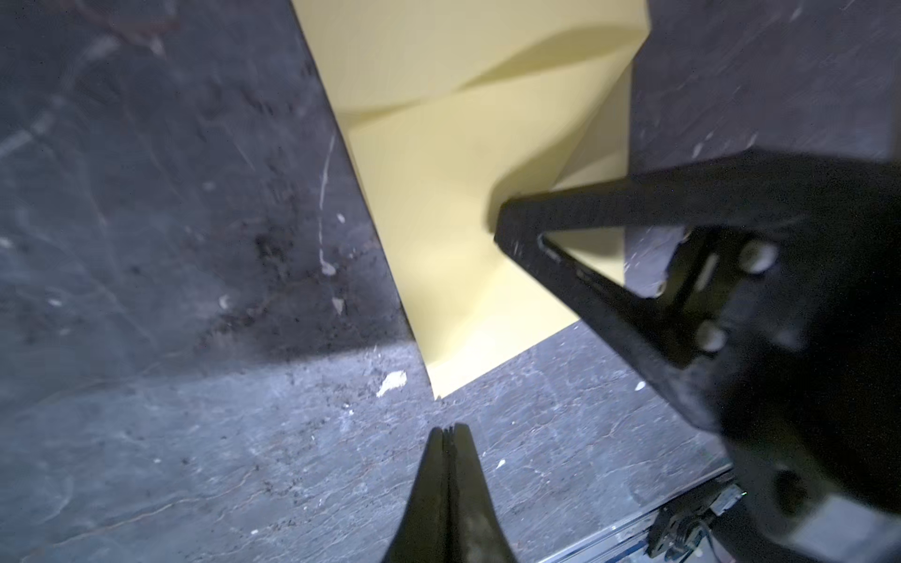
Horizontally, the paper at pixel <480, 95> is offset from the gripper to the right.
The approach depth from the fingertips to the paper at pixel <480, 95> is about 41 mm.
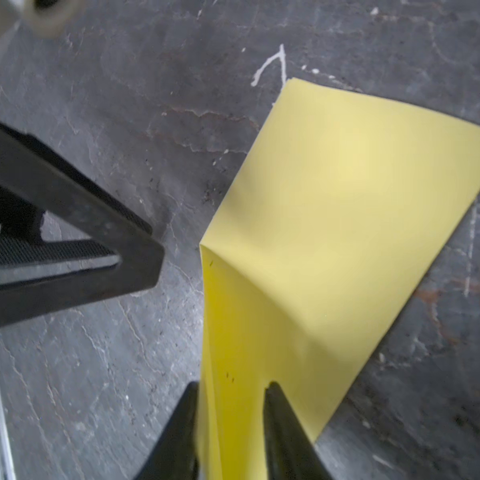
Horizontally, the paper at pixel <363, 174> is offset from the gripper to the right.
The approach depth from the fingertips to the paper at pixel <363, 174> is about 58 mm.
